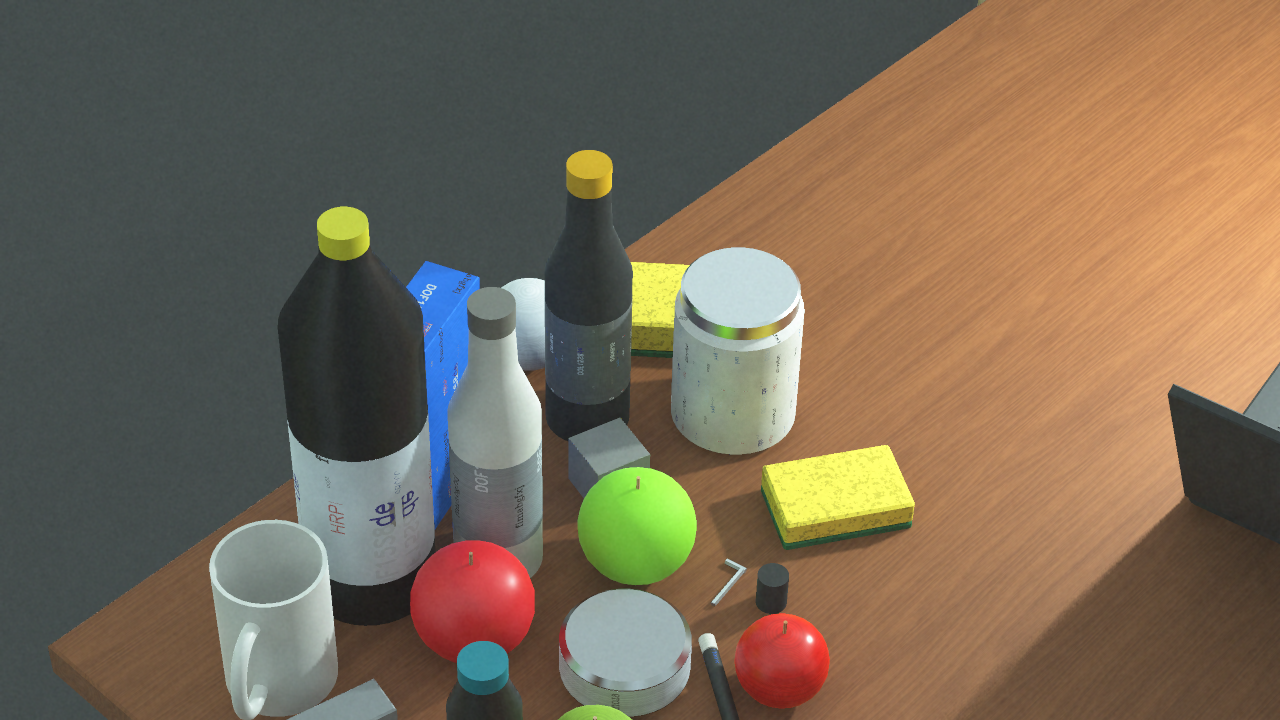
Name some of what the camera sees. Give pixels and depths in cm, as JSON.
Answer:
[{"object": "hex key", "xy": [730, 582], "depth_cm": 170.8}, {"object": "bottle", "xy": [496, 437], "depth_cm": 160.8}]

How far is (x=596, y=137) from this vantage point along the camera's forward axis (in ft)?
10.900

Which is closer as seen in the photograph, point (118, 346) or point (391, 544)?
point (391, 544)

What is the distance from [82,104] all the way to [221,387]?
0.580 m

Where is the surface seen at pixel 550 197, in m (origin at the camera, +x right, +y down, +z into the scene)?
(-0.113, -0.206, 3.233)

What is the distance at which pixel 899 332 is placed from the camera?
189.4cm

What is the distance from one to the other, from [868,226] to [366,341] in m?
0.582

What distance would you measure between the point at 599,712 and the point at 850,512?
26.4 centimetres

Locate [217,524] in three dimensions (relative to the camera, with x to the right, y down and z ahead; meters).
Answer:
(-0.466, 0.182, 2.819)

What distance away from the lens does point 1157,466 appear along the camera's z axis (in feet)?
5.902

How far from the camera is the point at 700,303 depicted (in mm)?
1726

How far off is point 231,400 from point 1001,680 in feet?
4.893

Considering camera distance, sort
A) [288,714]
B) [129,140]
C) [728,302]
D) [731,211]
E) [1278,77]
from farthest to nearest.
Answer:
1. [129,140]
2. [1278,77]
3. [731,211]
4. [728,302]
5. [288,714]

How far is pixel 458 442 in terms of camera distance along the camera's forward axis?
1622 millimetres

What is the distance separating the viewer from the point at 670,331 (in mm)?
1849

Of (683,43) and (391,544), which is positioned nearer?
(391,544)

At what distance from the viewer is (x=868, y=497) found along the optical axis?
1.737 m

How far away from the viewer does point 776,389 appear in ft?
5.772
